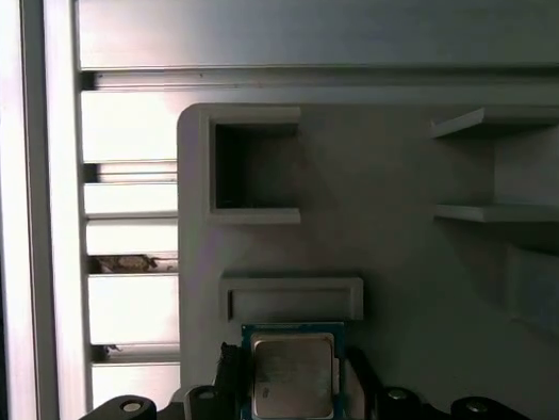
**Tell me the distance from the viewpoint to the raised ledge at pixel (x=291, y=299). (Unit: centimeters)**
17 centimeters or so.

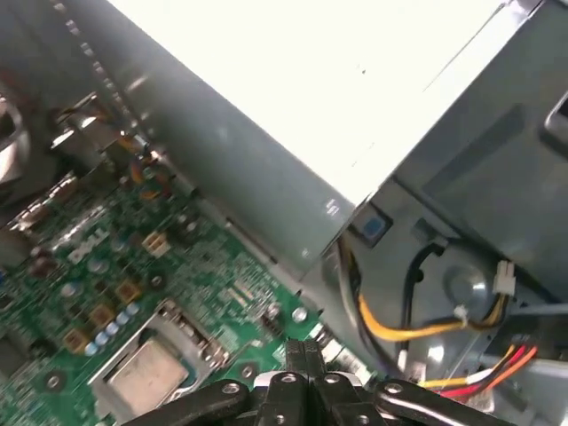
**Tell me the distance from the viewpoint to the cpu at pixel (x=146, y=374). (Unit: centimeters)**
19 centimeters or so.

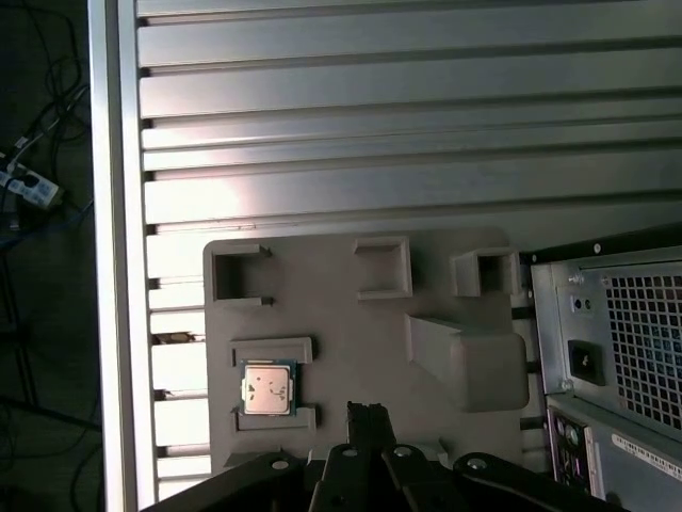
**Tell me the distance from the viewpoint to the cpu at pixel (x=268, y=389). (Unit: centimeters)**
28 centimeters or so.

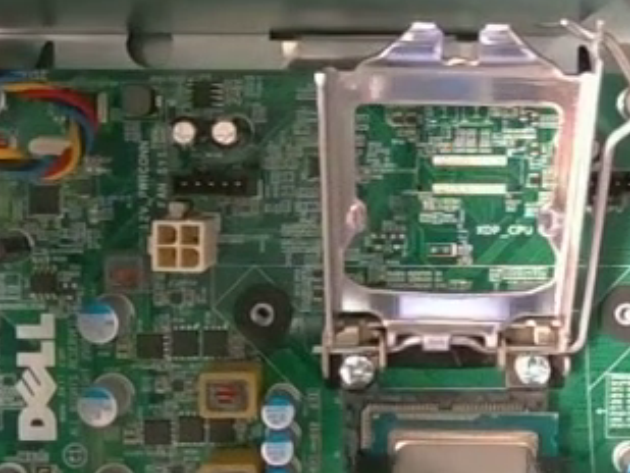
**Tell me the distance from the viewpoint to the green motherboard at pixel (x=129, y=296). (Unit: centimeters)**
17 centimeters or so.

